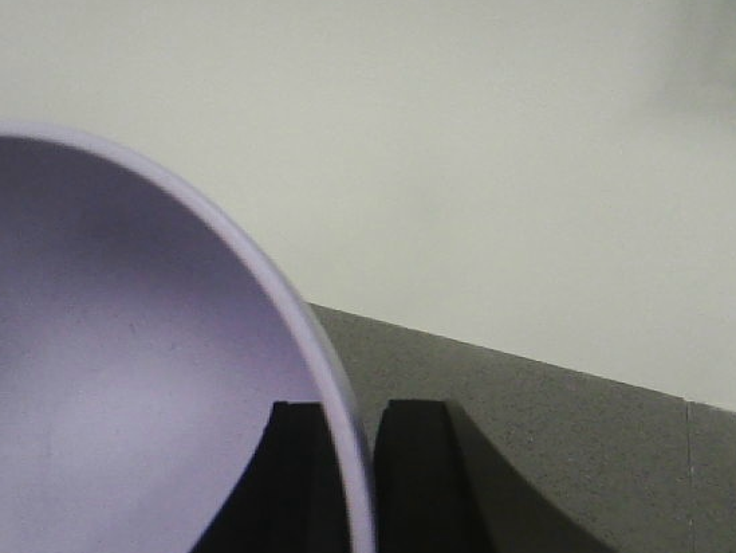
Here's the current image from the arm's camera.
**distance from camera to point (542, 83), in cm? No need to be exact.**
59 cm from the camera.

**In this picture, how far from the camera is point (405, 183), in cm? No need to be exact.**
67 cm or so.

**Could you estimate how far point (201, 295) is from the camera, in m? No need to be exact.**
It's 0.14 m away.

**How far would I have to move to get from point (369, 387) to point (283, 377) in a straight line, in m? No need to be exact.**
approx 0.49 m

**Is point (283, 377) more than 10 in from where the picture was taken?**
nope

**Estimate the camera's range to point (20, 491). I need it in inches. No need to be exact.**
Maybe 6 in.

